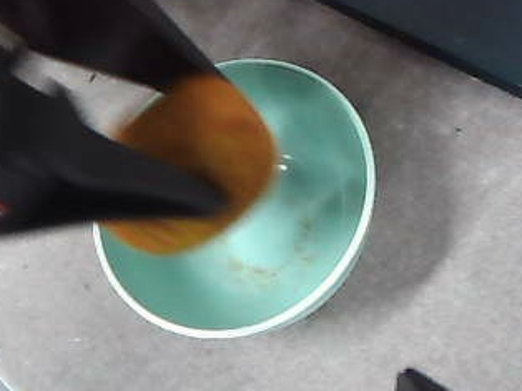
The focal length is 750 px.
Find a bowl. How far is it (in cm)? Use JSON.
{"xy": [281, 260], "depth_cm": 33.9}
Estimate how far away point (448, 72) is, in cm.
34.0
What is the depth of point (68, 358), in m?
0.368
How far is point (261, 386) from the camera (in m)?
0.326
